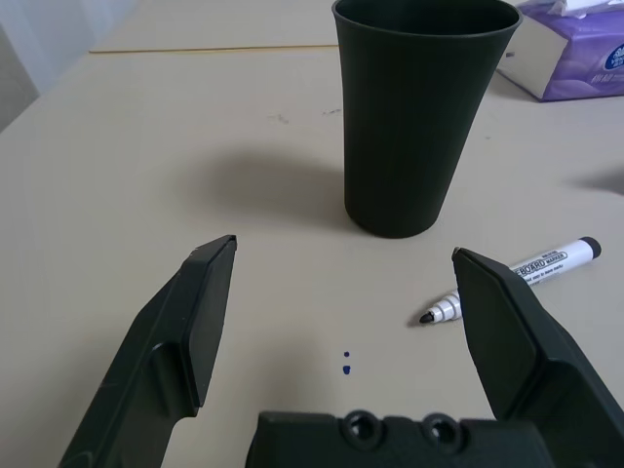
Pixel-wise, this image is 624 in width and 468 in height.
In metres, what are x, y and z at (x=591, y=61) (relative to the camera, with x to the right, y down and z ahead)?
(0.244, -0.153, 0.331)

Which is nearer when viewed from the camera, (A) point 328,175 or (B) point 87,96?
(A) point 328,175

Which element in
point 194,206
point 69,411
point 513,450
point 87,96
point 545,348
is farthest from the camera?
point 87,96

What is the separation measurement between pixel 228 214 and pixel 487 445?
222 millimetres

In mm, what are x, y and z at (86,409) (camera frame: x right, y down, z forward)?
(-97, 74, 164)

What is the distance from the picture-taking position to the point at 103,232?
0.819 feet

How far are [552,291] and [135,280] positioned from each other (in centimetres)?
23.0

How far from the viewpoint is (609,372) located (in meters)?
0.17

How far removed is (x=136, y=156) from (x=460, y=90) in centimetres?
26.1

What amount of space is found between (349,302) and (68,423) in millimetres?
137

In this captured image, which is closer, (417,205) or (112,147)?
(417,205)

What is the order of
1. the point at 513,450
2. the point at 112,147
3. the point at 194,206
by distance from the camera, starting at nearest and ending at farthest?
the point at 513,450 < the point at 194,206 < the point at 112,147

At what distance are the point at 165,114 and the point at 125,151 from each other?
0.236 ft

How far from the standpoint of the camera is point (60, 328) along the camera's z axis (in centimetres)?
19.6

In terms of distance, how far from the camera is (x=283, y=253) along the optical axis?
0.23 metres

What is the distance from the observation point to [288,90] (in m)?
0.41

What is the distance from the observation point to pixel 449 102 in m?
0.17

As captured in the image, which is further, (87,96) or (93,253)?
(87,96)

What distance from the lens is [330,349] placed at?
182 mm

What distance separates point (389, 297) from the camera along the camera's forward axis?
0.667 ft

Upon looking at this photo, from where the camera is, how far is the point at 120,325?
0.20 meters

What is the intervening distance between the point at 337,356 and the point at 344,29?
0.477 feet

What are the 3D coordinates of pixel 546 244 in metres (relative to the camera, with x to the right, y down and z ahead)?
(0.141, 0.004, 0.228)
